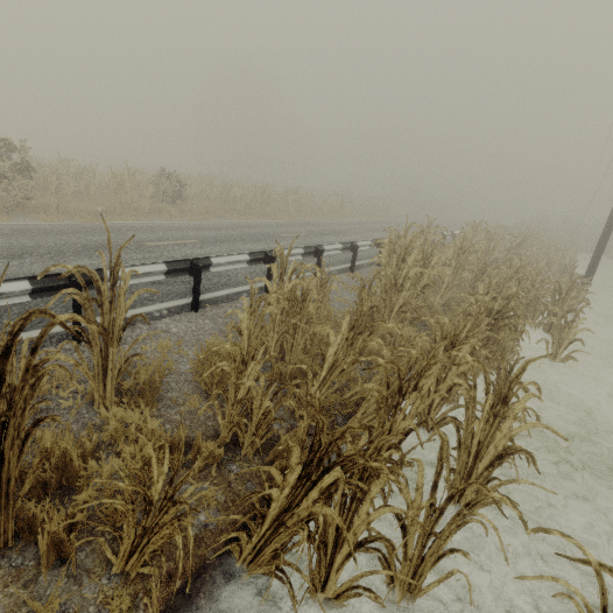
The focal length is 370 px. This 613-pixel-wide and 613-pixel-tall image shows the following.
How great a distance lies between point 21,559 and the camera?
100 inches

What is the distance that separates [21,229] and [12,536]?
953 centimetres

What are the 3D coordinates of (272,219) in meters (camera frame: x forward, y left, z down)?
(20.99, 2.00, -5.04)

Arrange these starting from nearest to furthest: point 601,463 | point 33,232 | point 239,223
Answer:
point 601,463 < point 33,232 < point 239,223

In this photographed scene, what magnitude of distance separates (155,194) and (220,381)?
16.2 metres

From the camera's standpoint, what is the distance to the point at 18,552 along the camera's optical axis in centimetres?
258

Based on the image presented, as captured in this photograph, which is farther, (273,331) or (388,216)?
(388,216)

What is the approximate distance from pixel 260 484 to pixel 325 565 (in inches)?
39.4

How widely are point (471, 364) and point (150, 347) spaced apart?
4178 mm

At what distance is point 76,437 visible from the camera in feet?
11.8

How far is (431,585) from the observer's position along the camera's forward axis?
294cm

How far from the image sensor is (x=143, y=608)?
8.46ft

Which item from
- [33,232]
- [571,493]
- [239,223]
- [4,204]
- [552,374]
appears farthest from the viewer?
[239,223]

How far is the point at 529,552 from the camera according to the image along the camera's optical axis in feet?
12.9

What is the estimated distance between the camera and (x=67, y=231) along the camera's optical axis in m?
9.93

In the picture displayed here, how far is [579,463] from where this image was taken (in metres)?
5.48

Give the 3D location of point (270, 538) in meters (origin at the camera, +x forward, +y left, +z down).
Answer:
(2.79, 0.26, 1.65)

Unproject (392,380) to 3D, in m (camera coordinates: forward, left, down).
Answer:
(4.35, -0.97, 0.83)

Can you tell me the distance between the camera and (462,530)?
158 inches

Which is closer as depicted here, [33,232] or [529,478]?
[529,478]

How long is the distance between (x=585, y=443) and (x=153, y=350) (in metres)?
6.63

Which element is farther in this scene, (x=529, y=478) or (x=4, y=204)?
(x=4, y=204)
